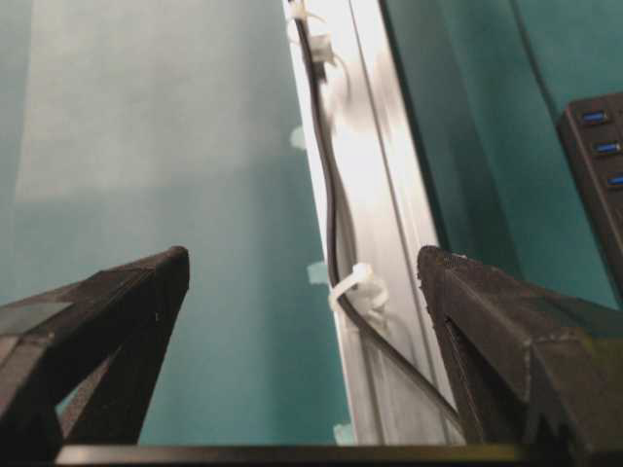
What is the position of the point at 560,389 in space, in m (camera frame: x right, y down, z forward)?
(0.031, 0.018, 0.078)

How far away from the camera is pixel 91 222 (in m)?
0.390

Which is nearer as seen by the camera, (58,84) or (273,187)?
(273,187)

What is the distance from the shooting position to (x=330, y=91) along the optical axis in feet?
1.274

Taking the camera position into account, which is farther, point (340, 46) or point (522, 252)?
point (340, 46)

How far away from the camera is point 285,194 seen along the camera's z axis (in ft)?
1.255

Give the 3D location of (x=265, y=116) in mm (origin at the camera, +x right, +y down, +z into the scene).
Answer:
(-27, -82, 409)

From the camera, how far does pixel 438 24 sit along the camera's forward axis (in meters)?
0.424

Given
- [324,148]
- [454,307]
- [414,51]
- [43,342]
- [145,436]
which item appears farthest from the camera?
[414,51]

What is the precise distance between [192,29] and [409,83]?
0.161m

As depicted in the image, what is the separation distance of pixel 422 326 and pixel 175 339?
136 millimetres

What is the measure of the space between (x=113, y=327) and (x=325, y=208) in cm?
25.6

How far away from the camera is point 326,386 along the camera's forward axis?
33.0 cm

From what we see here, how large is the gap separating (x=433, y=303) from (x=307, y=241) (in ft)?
0.768

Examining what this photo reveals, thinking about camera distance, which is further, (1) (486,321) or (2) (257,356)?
(2) (257,356)

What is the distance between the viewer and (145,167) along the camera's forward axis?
15.86 inches

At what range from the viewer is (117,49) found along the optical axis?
1.475ft

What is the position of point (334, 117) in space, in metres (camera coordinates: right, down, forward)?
(0.016, -0.075, 0.380)

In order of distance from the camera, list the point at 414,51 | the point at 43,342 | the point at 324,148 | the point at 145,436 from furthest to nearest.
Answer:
1. the point at 414,51
2. the point at 324,148
3. the point at 145,436
4. the point at 43,342

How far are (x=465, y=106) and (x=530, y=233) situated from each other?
0.094 m

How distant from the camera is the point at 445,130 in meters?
0.388

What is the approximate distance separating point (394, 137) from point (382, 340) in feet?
0.416

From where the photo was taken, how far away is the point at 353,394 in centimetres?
29.9
